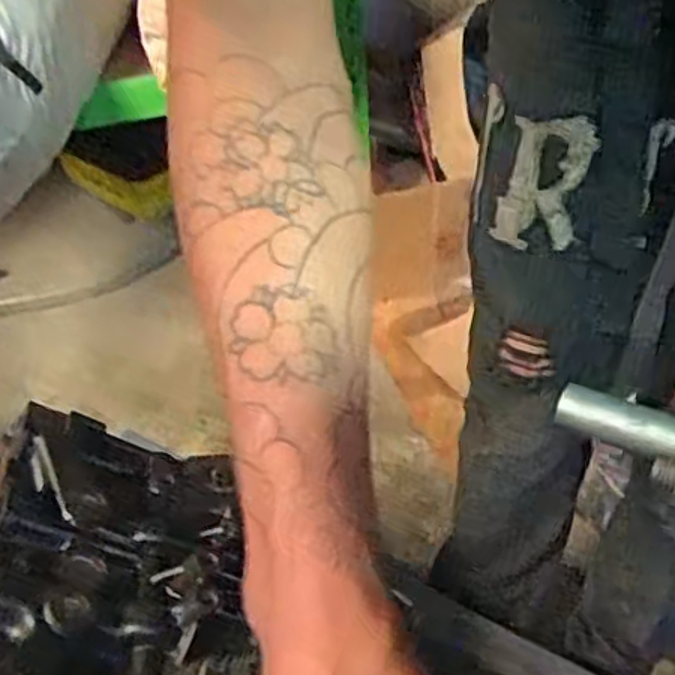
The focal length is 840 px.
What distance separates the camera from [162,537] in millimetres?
605

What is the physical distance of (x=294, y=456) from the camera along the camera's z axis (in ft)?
0.924

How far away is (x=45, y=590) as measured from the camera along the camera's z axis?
52.8cm

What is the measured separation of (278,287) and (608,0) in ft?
1.050

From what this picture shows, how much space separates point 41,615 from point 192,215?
12.45 inches

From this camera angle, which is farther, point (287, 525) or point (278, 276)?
point (278, 276)

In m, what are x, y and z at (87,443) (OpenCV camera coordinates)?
(-0.192, 0.082, 0.639)

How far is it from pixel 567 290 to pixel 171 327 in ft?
3.416

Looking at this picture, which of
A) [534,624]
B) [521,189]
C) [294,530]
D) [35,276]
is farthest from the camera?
[35,276]

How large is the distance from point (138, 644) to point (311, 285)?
34.3 centimetres

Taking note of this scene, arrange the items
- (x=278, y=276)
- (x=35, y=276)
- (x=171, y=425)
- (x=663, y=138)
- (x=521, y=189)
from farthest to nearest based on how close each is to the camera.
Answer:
1. (x=35, y=276)
2. (x=171, y=425)
3. (x=521, y=189)
4. (x=663, y=138)
5. (x=278, y=276)

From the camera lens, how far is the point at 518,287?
61.1cm

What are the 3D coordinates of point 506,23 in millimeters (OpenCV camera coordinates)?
(111, -205, 571)

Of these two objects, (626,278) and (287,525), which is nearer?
(287,525)

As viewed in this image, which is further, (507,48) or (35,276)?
(35,276)

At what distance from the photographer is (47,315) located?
5.082ft

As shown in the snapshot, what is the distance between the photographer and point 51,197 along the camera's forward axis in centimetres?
161.3

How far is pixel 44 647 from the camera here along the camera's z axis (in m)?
0.500

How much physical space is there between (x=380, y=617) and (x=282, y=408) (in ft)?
0.257

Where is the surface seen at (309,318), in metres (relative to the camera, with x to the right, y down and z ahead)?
(-0.010, -0.006, 0.303)

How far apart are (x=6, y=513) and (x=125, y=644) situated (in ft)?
0.392

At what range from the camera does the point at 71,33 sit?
4.061ft

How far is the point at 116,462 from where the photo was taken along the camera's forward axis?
0.641 m
